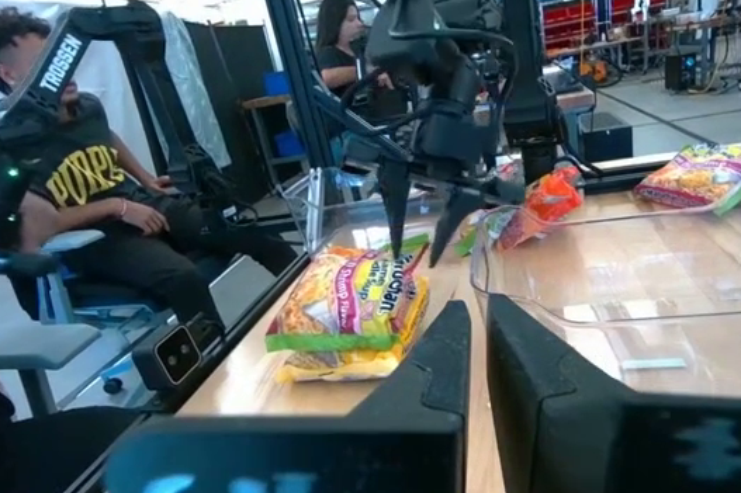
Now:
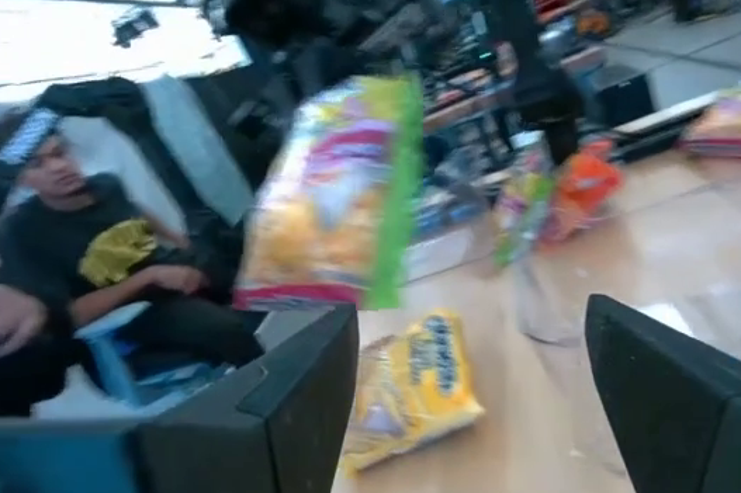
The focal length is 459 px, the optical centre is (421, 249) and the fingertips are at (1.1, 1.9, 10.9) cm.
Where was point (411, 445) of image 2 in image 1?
[337, 377]
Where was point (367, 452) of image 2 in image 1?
[303, 369]
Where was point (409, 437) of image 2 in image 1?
[339, 370]
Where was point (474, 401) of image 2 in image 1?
[396, 361]
